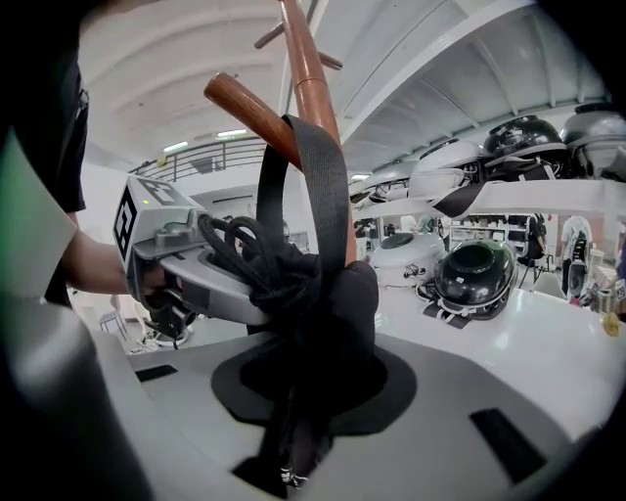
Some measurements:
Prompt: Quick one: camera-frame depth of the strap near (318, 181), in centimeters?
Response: ~7.5cm

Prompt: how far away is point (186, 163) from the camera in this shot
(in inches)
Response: ~114.7in

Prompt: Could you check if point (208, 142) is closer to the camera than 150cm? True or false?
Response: false

